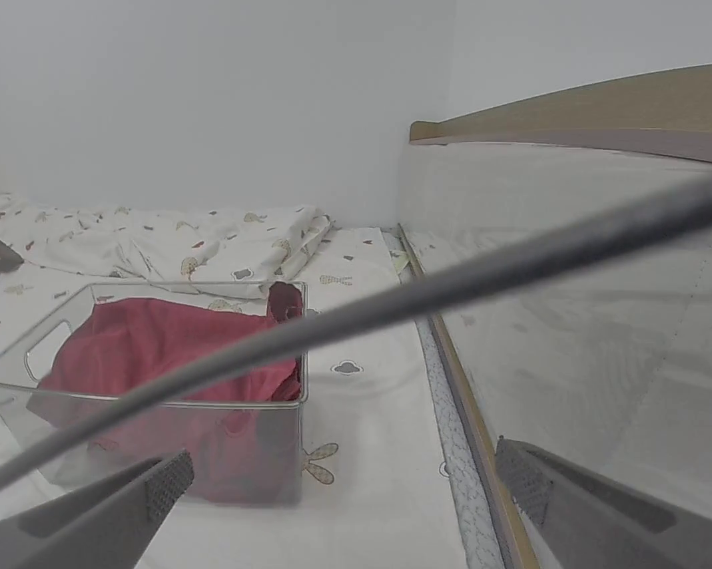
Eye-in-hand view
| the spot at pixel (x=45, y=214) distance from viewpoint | 108.9cm |
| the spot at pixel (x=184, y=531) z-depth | 25.4cm |
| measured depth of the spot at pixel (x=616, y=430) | 15.9cm |
